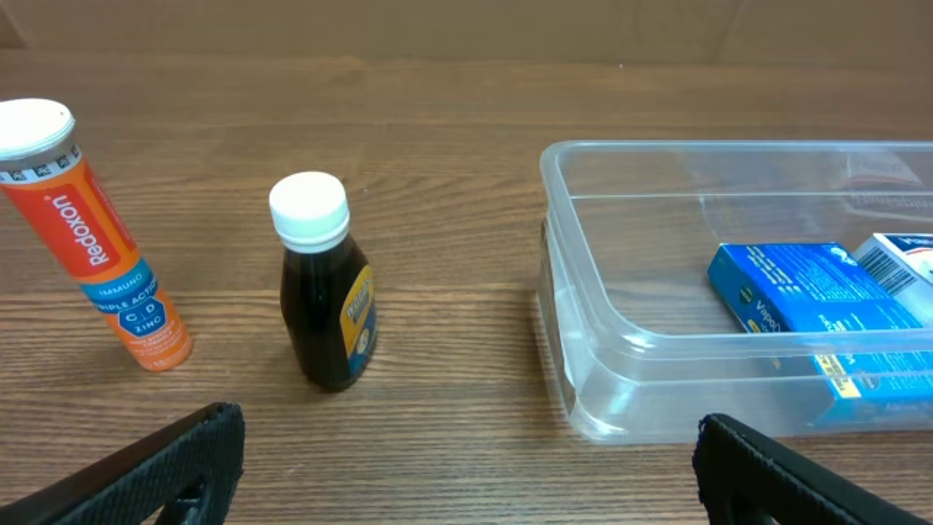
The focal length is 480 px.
Give me the width of the white cap at (306,196), please.
a. 1.7 cm b. 4.6 cm c. 2.8 cm
c
distance camera the container at (659,362)
a. 34.3 cm b. 9.1 cm c. 17.6 cm d. 4.7 cm
c
In three-dimensional space, how far apart are the white cap at (306,196) and the container at (659,362)?
a. 14.9 cm b. 29.6 cm
a
